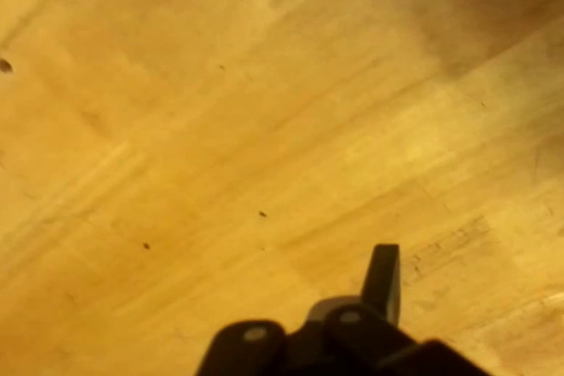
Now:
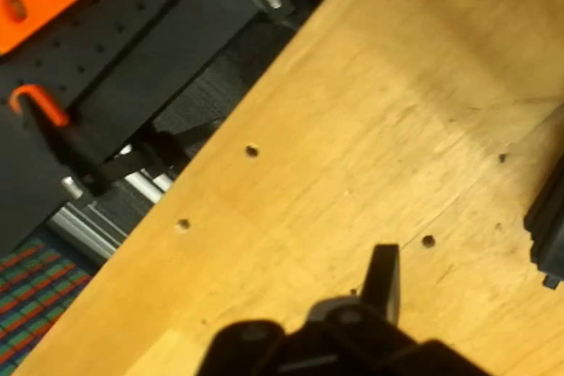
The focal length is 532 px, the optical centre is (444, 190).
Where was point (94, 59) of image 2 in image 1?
out of view
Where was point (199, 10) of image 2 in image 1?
out of view
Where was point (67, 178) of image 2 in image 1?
out of view
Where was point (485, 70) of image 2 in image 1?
out of view
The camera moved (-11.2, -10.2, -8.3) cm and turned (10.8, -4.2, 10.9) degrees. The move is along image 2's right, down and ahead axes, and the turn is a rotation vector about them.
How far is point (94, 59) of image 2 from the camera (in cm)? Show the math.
Match in image 1: out of view, so can't triangulate
Estimated depth ≈ 42.5 cm
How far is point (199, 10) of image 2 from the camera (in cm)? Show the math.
Match in image 1: out of view, so can't triangulate
Estimated depth ≈ 40.4 cm
